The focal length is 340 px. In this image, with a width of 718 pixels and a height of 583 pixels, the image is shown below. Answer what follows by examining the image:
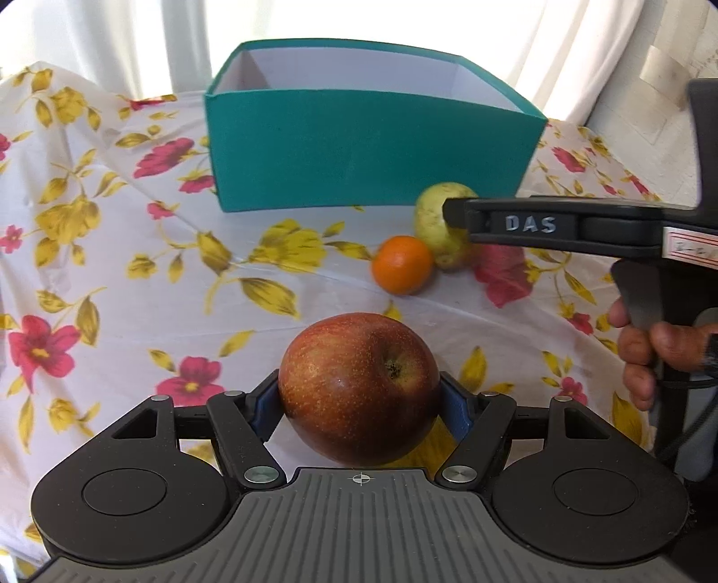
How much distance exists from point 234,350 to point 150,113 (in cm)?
40.6

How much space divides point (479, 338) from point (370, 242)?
0.364ft

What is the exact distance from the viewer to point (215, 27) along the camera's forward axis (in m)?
0.332

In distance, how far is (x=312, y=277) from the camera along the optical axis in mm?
235

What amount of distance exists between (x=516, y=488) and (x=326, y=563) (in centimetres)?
4.0

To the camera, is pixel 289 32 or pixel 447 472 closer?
pixel 447 472

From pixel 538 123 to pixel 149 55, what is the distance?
552 millimetres

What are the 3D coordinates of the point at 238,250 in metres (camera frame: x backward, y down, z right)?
(-0.243, -0.035, -0.092)

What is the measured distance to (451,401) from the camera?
11.0 centimetres

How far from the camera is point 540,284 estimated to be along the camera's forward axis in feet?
0.857

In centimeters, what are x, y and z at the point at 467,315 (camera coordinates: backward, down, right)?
(-23.2, 1.4, 7.7)

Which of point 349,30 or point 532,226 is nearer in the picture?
point 532,226

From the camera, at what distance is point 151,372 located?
0.179 m

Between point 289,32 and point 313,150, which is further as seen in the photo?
point 289,32

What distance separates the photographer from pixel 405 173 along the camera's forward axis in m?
0.266

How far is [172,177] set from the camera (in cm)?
29.0

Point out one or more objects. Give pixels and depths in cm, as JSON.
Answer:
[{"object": "box", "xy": [373, 155], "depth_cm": 24.6}, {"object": "orange", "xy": [402, 265], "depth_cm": 21.2}, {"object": "table", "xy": [135, 278], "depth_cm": 21.5}, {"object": "apple", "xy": [359, 388], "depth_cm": 10.1}]

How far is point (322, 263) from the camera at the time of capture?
24.4 centimetres
